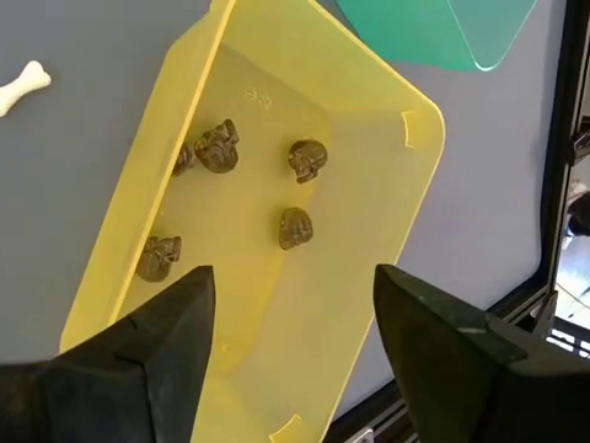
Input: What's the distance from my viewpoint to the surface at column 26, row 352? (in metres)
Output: 0.166
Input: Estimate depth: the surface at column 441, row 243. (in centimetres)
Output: 34.2
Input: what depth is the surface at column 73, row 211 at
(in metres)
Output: 0.164
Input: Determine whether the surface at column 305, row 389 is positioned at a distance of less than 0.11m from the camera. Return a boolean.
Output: False
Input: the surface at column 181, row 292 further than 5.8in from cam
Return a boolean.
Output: False
